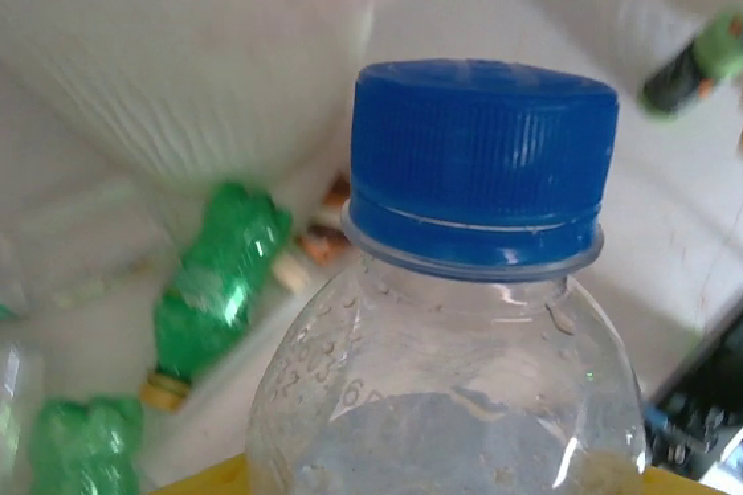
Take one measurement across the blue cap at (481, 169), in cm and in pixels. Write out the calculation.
Actual span ~ 3.2 cm
Endpoints: (352, 158), (604, 181)
Span in pixels = sqrt((604 - 352)**2 + (181 - 158)**2) = 253 px
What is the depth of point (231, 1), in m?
0.19
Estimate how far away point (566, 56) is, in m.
0.52
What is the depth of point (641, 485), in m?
0.07
